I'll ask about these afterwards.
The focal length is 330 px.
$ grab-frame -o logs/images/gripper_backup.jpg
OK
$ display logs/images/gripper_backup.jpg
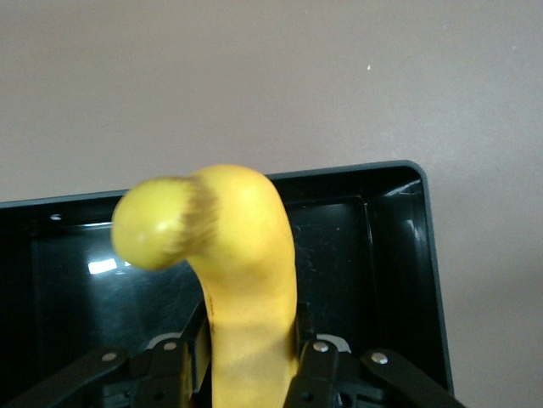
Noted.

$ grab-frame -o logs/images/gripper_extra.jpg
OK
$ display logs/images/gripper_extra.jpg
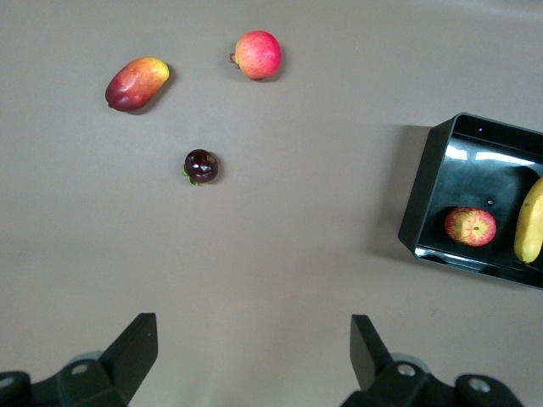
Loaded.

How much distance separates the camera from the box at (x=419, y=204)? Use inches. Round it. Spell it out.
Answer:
twenty-two inches
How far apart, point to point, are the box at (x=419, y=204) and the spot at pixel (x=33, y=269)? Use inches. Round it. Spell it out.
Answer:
thirty inches
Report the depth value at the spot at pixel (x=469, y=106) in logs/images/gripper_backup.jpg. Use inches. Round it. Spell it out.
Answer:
twelve inches
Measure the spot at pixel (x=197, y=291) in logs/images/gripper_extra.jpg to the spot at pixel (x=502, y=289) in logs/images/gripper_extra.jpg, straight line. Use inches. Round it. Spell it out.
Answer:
twenty-four inches
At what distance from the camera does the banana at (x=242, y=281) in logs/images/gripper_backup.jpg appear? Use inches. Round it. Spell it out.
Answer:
four inches
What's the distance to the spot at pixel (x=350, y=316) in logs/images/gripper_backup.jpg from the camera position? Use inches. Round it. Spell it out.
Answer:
eleven inches
